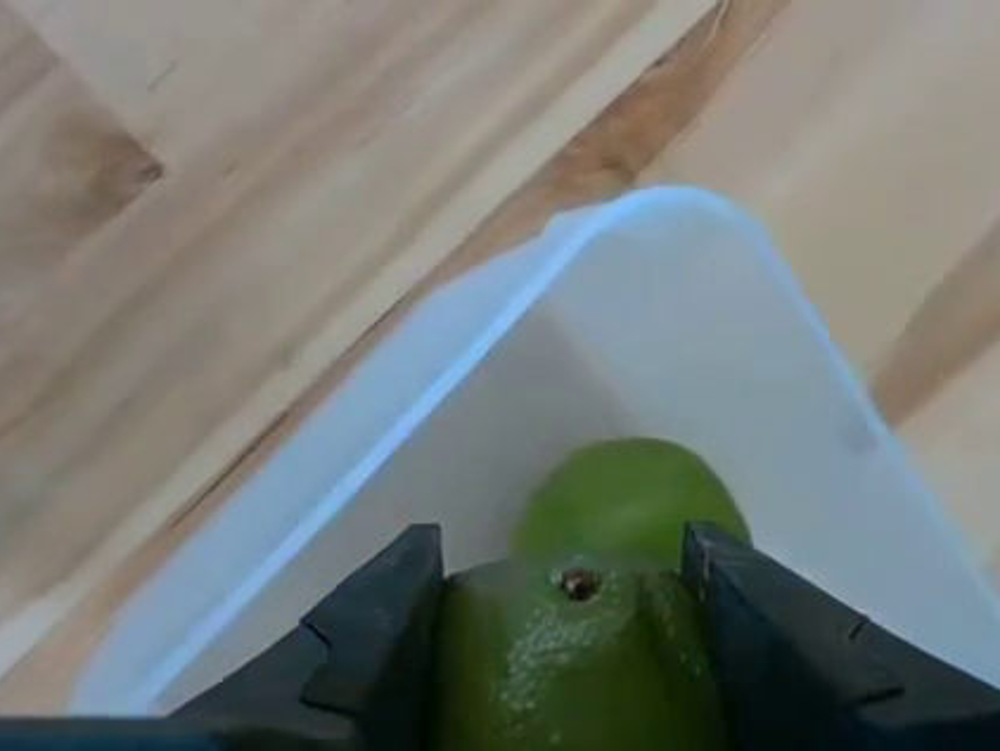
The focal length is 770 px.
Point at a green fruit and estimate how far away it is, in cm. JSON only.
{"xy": [579, 749], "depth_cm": 7.8}
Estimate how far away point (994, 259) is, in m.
0.213
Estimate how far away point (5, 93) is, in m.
0.123
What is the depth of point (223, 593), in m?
0.150
